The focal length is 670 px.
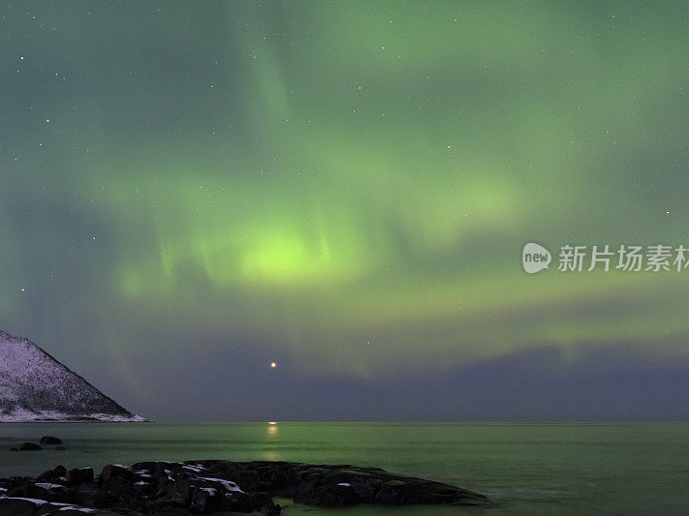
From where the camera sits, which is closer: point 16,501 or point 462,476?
point 16,501

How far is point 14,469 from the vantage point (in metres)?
56.7

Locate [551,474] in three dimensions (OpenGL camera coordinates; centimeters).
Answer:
(1601, -1677, -5178)

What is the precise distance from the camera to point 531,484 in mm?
44243

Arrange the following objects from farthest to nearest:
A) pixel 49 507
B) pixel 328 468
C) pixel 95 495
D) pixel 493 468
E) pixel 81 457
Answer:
pixel 81 457 > pixel 493 468 > pixel 328 468 > pixel 95 495 > pixel 49 507

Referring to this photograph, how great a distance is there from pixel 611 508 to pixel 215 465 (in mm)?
24059

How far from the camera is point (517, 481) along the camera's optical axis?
151 ft

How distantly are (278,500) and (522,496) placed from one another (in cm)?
1403

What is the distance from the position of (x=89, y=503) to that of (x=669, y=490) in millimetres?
33950

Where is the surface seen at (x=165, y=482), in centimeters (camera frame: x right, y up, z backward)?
(-836, -1049, -3142)

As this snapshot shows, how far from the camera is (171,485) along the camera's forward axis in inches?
1164

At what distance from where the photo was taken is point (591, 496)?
38.2m

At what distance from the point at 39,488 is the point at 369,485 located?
49.3 feet

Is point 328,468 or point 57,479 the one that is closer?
point 57,479

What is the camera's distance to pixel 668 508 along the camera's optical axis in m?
34.0

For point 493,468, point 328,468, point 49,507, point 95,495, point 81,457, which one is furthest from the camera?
point 81,457

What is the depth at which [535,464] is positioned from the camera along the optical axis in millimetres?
64101

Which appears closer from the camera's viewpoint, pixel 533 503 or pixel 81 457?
pixel 533 503

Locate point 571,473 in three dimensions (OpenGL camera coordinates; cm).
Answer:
(1767, -1685, -5226)

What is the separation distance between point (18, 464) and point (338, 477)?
41.2 metres

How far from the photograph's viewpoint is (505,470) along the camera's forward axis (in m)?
55.7

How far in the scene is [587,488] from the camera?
41939 mm

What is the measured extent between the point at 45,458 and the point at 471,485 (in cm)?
4998
